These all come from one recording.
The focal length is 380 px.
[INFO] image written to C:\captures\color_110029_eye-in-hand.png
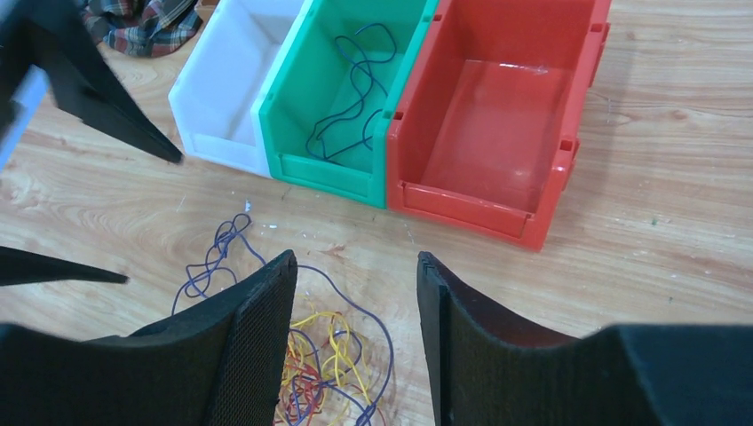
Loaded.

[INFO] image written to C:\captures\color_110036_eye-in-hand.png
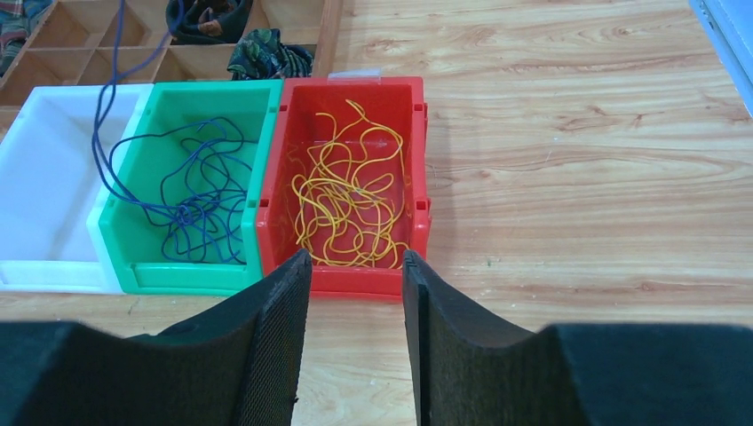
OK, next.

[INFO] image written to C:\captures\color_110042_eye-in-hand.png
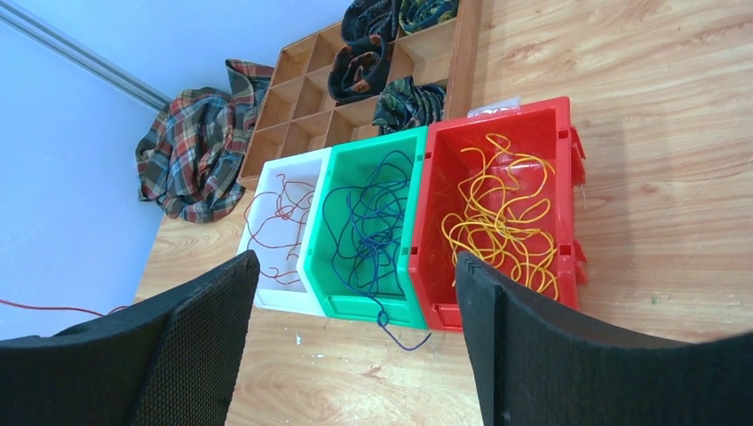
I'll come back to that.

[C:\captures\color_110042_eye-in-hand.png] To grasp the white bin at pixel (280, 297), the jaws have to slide left.
